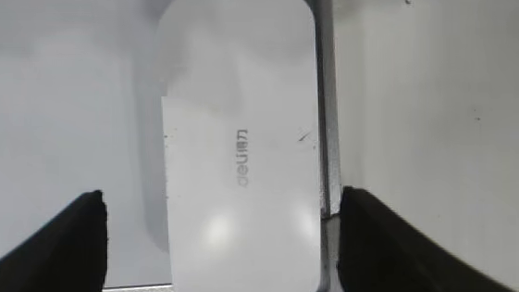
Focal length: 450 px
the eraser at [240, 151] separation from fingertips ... 5.7 cm
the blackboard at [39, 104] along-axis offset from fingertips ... 9.7 cm
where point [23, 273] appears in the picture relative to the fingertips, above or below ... below
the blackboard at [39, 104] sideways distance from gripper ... 8.1 cm to the left
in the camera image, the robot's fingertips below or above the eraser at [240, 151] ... below
